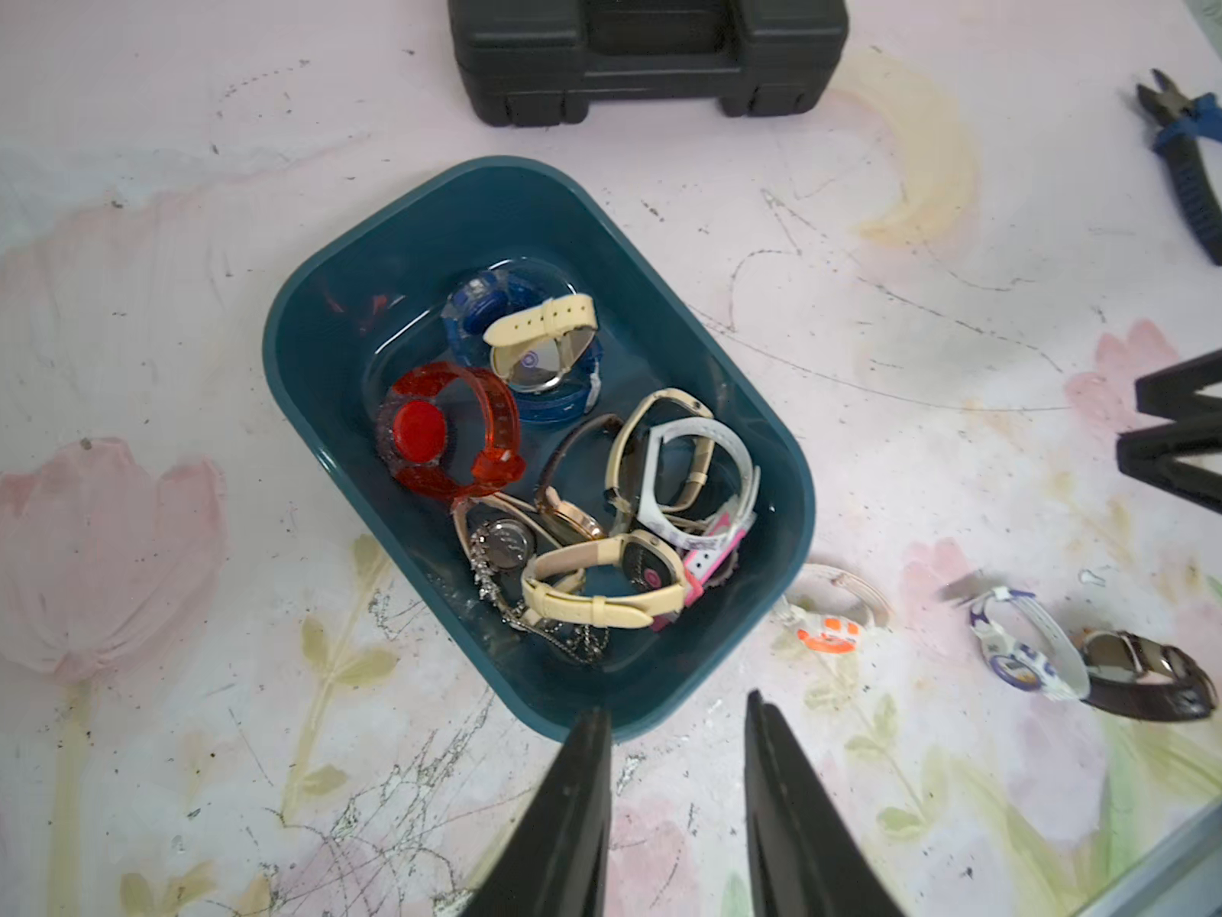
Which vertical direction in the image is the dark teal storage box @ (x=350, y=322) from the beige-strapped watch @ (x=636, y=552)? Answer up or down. up
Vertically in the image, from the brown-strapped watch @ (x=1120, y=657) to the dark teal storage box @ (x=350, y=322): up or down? up
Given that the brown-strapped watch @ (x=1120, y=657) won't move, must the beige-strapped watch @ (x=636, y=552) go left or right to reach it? right
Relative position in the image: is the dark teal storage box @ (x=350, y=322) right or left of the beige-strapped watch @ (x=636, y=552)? left
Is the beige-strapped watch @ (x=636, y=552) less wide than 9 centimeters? Yes.
